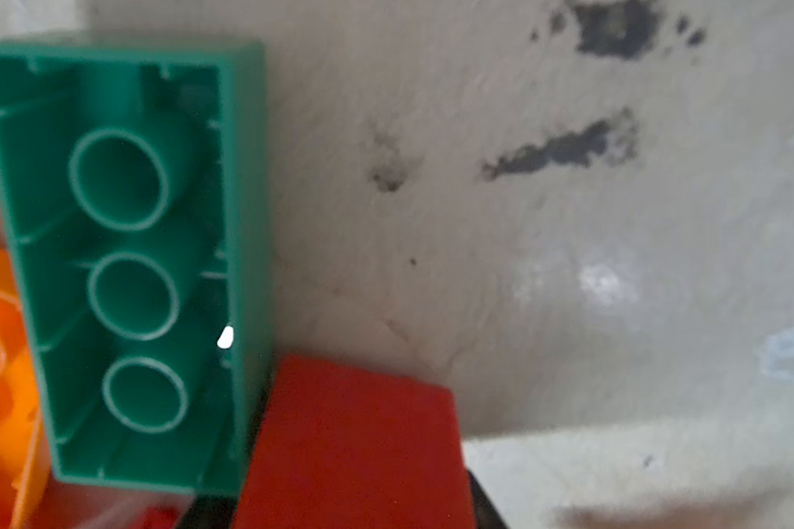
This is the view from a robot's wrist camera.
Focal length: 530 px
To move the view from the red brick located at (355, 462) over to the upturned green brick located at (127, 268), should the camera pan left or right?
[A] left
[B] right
[A] left
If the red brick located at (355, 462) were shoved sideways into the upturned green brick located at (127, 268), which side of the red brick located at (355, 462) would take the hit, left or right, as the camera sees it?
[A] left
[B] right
[A] left
